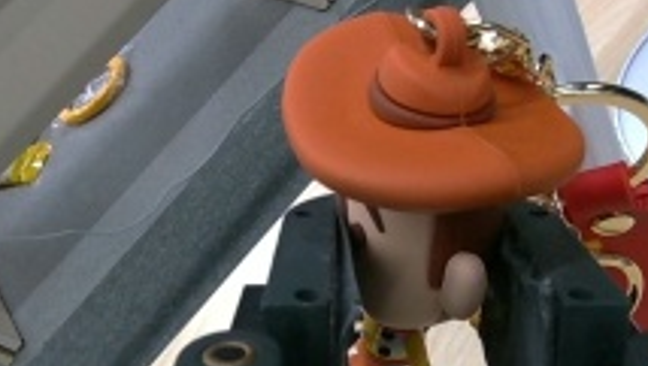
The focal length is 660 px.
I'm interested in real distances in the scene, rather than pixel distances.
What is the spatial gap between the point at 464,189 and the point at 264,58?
78.90 inches

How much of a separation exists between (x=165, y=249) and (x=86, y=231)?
1.213ft

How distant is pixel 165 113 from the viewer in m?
2.154

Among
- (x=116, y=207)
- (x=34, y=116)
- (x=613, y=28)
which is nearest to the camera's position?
(x=613, y=28)

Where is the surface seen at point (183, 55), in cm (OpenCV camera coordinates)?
(-48.3, -43.9, 231.2)

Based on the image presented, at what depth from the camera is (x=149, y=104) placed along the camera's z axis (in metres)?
2.238

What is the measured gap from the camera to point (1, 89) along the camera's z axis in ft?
4.806

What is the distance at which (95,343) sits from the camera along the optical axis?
1.659 m

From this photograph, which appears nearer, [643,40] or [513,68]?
[513,68]

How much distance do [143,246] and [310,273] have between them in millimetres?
1784

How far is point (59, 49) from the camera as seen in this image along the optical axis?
151.3cm

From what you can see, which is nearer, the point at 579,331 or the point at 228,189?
the point at 579,331

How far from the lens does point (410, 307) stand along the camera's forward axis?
9.3 centimetres

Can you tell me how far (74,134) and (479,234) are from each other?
8.117 ft

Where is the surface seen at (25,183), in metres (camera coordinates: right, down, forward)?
(-1.046, 0.001, 2.362)

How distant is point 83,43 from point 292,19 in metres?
0.733

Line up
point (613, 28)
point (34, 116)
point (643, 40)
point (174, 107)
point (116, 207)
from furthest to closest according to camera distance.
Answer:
point (174, 107) → point (116, 207) → point (34, 116) → point (613, 28) → point (643, 40)

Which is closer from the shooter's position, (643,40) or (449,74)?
(449,74)

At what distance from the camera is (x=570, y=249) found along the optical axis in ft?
0.274

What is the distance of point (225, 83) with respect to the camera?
2.071m

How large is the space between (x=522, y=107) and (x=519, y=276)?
22 millimetres

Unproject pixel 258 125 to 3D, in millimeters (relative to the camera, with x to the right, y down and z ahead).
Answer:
(-178, -159, 1843)

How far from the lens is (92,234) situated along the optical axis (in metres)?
1.948
